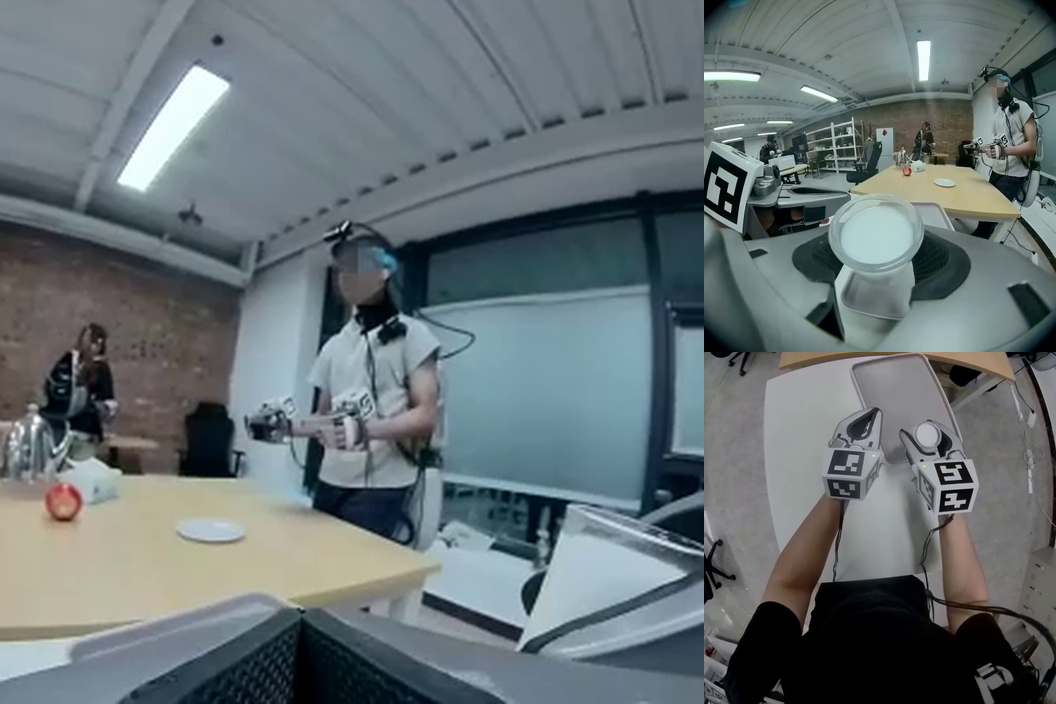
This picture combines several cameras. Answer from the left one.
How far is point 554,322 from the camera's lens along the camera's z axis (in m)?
2.201

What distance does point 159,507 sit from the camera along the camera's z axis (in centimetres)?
77.8

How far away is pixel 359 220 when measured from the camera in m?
2.889

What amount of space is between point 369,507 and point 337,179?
96.76 inches

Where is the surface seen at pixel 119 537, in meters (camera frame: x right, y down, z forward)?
(-0.434, 0.336, 0.534)

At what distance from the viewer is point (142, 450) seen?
118.27 inches

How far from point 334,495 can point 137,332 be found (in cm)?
288.9

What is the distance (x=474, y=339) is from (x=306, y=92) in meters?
1.830

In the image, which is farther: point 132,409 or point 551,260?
point 132,409

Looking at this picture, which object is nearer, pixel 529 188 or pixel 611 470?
pixel 611 470

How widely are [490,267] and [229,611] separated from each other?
271.7 centimetres

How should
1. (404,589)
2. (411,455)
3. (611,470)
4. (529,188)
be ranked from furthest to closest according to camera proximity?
(529,188)
(611,470)
(411,455)
(404,589)

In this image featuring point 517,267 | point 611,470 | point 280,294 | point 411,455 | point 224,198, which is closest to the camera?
point 411,455

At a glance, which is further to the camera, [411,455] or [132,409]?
[132,409]

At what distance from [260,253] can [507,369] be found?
104.90 inches

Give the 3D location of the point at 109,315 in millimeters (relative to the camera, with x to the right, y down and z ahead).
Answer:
(-2191, -413, 2939)

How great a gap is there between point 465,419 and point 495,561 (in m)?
0.932

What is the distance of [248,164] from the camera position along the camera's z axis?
8.414 feet

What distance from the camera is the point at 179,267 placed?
351.0 centimetres

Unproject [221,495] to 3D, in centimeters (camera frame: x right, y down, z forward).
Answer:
(-41.0, 45.5, 104.7)

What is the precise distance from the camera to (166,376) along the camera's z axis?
3.291m

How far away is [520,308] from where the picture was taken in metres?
2.353

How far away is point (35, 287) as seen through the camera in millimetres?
2460
